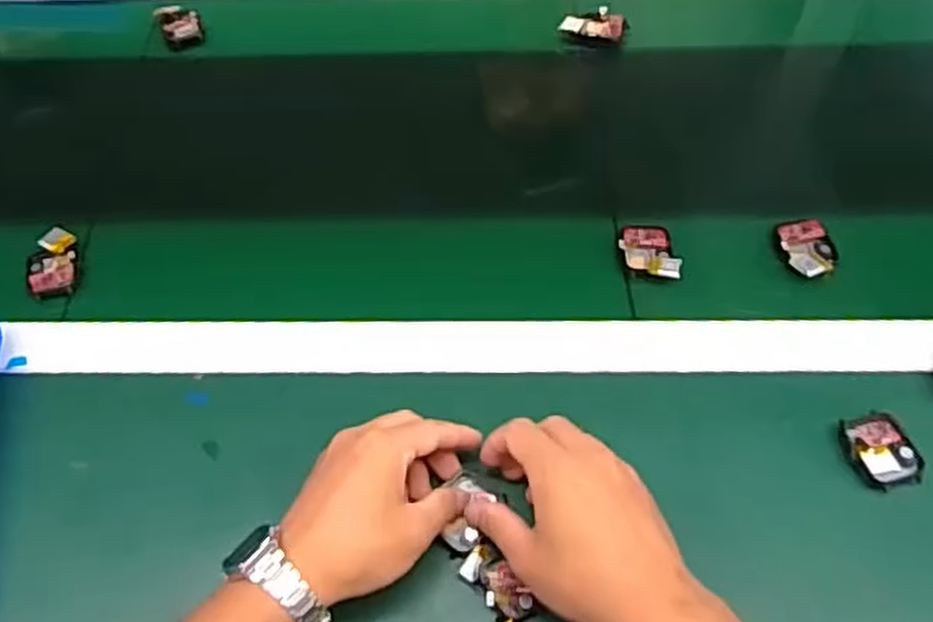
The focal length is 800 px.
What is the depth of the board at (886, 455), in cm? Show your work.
Edges: (857, 417), (906, 484)
Actual size ~ 5.1 cm
Size in pixels = sqrt((906 - 857)**2 + (484 - 417)**2) = 83 px
Depth = focal length * actual size / size in pixels = 800 * 5.1 / 83 = 49.2 cm
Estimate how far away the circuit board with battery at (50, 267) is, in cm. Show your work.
Edges: (53, 226), (53, 297)
Actual size ~ 5.3 cm
Size in pixels = 297 - 226 = 71 px
Depth = focal length * actual size / size in pixels = 800 * 5.3 / 71 = 59.7 cm
